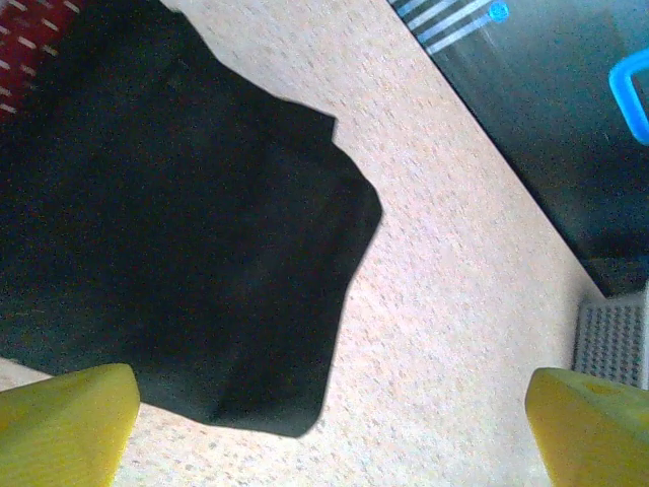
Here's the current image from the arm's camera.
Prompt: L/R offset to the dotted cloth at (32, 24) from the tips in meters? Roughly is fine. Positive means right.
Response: -0.15

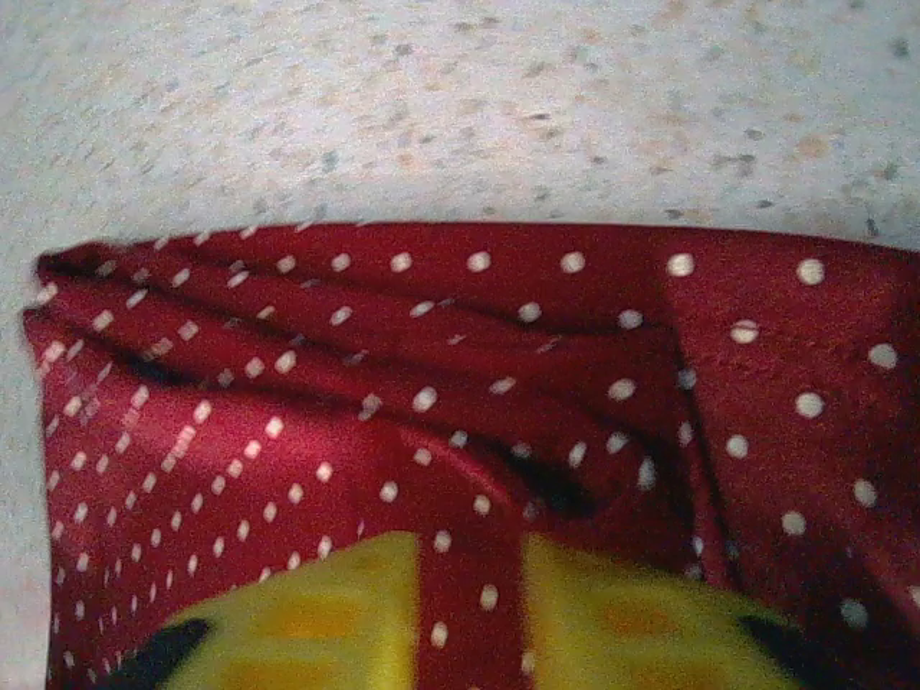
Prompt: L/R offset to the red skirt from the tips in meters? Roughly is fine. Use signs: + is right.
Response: 0.03

